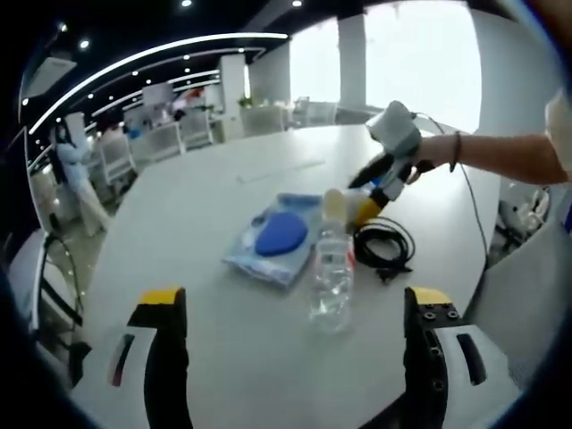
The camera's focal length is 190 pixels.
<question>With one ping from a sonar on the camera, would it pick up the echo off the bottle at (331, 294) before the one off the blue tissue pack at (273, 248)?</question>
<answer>yes</answer>
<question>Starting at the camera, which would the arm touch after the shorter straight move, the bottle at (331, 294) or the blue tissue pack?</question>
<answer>the bottle</answer>
